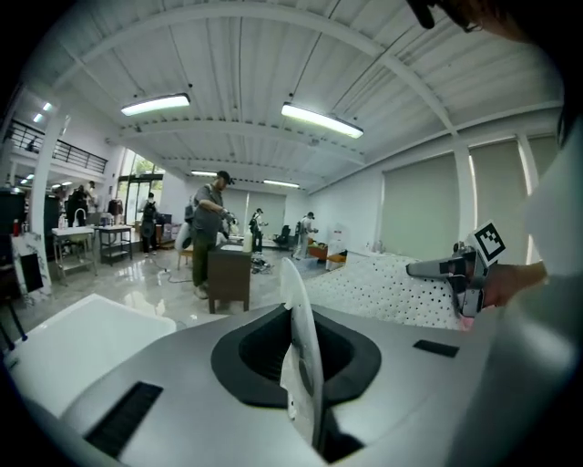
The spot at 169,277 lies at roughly 2.04 metres from the camera.
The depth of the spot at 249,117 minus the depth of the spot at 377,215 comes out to -0.76 metres.
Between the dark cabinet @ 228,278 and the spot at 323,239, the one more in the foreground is the dark cabinet @ 228,278.
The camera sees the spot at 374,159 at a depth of 2.44 metres.
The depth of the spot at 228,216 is 1.64 metres.
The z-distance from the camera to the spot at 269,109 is 1.74 metres.
